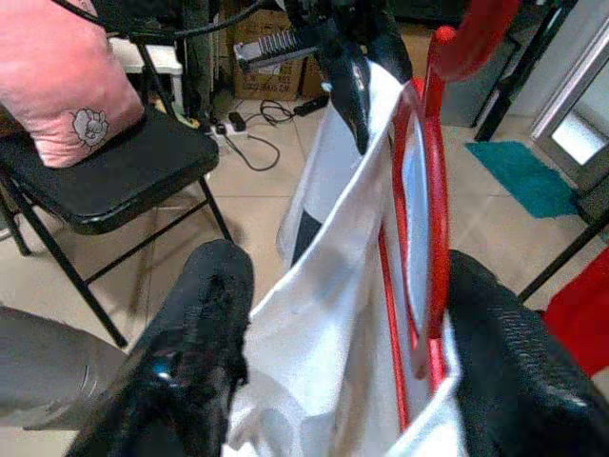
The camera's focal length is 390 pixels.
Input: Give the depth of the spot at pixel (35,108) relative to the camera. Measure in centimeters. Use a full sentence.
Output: Measured from the camera, the spot at pixel (35,108) is 76.2cm away.
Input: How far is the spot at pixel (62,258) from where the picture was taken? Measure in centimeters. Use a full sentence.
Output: Measured from the camera, the spot at pixel (62,258) is 86.1cm away.
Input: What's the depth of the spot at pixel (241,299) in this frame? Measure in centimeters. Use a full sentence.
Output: The camera sees the spot at pixel (241,299) at a depth of 7.6cm.
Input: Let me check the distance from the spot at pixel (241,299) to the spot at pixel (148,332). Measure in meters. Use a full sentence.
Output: The distance from the spot at pixel (241,299) to the spot at pixel (148,332) is 0.019m.
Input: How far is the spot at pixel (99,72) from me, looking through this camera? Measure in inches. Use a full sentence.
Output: In camera coordinates, the spot at pixel (99,72) has a depth of 32.6in.
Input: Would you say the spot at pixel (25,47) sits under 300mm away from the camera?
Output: Nope.
